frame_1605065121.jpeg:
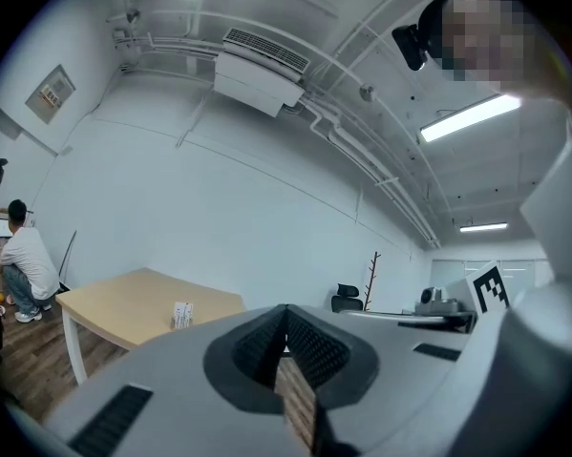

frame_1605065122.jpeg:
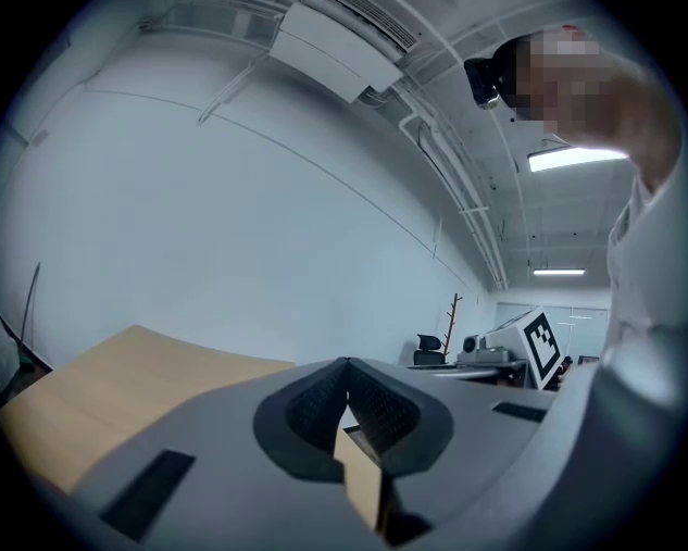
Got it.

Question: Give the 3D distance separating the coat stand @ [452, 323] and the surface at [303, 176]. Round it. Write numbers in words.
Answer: two hundred fourteen centimetres

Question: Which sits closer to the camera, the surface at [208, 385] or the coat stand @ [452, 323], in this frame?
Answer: the surface at [208, 385]

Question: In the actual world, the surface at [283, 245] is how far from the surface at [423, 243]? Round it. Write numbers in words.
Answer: one hundred fifty-one centimetres

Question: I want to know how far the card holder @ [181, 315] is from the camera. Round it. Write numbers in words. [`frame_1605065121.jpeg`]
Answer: fifty-four centimetres

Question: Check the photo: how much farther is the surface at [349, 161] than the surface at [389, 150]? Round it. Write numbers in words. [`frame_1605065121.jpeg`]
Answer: forty-seven centimetres

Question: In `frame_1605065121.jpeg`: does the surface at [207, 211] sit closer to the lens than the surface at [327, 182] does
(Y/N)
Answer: Y

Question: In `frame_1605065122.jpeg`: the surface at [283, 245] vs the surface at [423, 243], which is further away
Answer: the surface at [423, 243]

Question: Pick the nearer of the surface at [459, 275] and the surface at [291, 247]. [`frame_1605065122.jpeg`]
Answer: the surface at [291, 247]

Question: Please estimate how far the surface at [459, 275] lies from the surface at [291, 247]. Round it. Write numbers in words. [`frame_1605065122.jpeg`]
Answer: two hundred sixty centimetres

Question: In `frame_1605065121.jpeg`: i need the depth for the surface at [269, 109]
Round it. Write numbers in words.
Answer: one hundred thirty-nine centimetres

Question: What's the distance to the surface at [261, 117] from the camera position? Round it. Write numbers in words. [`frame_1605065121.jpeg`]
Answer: one hundred sixty-two centimetres

